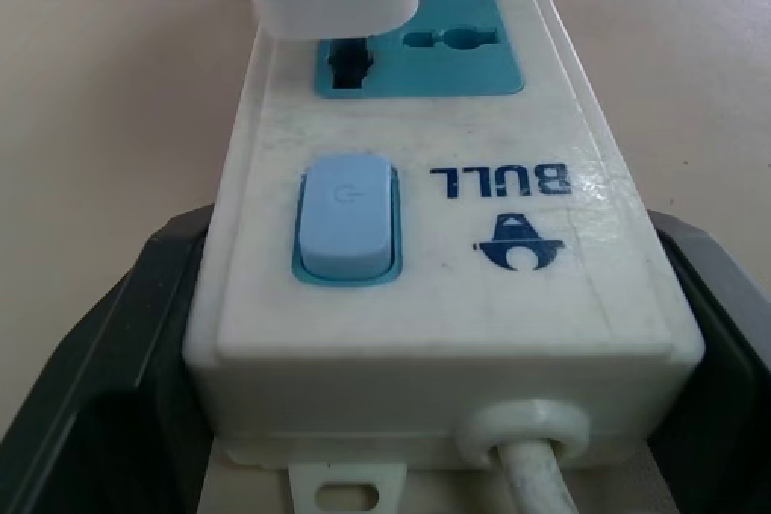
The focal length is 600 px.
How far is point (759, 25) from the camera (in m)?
0.164
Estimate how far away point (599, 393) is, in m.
0.067
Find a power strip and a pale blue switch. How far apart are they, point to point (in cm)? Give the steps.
Power strip: at (477, 187), depth ≈ 7.9 cm
Pale blue switch: at (349, 219), depth ≈ 7.2 cm
Gap in the image plane ≈ 1.7 cm
Depth gap = 7.9 - 7.2 = 0.7 cm
Straight-line distance = sqrt(gap in the image plane^2 + depth gap^2) = sqrt(1.7^2 + 0.7^2) = 1.8 cm
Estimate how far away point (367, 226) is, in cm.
7.1
